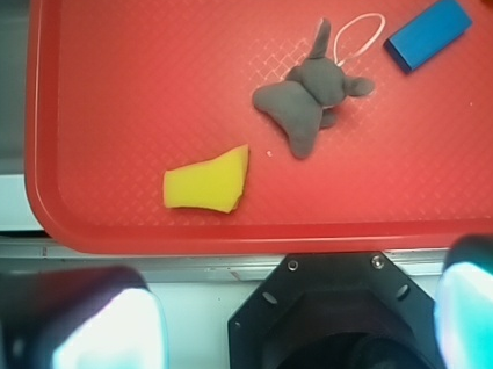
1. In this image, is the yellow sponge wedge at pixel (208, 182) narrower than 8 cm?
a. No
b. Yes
b
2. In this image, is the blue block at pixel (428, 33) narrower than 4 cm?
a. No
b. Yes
b
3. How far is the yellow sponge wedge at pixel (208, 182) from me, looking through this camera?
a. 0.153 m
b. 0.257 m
b
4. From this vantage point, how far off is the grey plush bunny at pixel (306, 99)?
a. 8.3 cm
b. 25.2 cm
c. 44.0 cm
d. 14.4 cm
b
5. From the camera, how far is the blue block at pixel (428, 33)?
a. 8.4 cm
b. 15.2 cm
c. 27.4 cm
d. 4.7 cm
c
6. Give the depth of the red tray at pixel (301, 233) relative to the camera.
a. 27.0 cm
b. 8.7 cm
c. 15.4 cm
a
